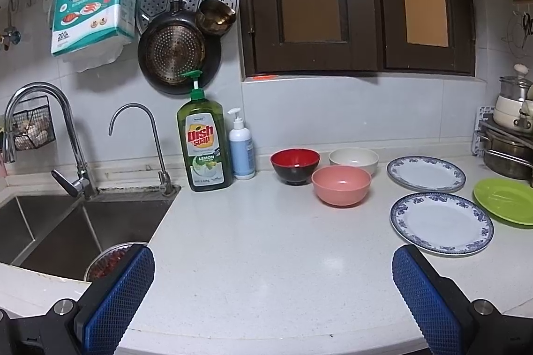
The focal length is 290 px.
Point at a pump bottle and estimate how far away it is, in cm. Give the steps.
Location: (240, 151)
Edge pixels: (236, 108), (246, 179)
Size in pixels = sqrt((246 - 236)^2 + (179 - 108)^2) = 72 px
Actual size: about 18.4 cm
Distance = focal length * actual size / size in pixels = 290 * 18.4 / 72 = 74.1 cm
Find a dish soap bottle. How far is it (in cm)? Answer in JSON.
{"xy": [205, 146], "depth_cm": 65.7}
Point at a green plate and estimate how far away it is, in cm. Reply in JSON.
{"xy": [512, 201], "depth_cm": 50.0}
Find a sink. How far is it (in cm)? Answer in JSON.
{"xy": [56, 225], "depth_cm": 59.3}
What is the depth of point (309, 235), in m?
0.504
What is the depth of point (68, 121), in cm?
64.5
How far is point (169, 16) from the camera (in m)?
0.617
